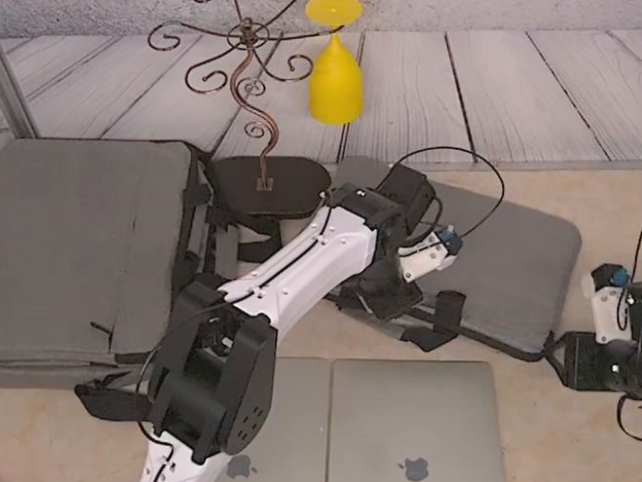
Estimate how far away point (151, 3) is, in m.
1.043
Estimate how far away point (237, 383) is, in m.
0.589
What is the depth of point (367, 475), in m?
0.884
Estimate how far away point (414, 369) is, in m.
0.974
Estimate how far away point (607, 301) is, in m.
0.851
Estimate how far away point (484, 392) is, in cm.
95.7
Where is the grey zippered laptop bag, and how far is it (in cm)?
(73, 259), 101.4 cm
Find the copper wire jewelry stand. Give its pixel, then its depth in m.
(263, 184), 1.188 m
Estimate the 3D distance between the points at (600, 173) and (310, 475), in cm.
70.8
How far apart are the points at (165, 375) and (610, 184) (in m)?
0.860
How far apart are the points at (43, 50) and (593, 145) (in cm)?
89.9
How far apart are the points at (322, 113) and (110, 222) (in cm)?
34.6
